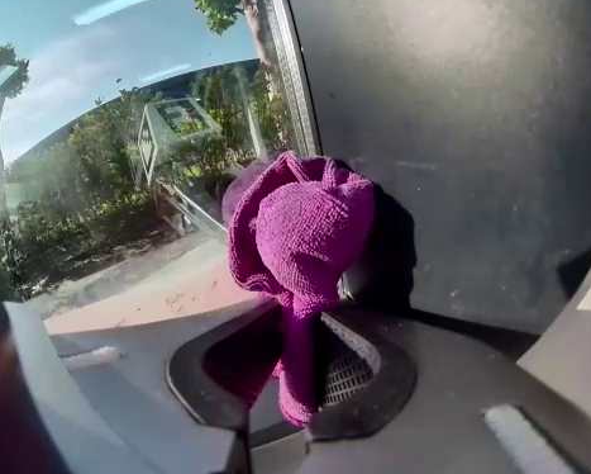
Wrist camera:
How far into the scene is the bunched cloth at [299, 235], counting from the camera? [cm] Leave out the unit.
9.9
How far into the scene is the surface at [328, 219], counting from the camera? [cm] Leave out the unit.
9.8
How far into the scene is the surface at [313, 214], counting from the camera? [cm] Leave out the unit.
9.8
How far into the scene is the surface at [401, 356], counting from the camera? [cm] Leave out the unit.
5.6
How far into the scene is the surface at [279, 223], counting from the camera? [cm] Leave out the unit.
10.0
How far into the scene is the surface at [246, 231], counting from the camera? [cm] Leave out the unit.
10.7
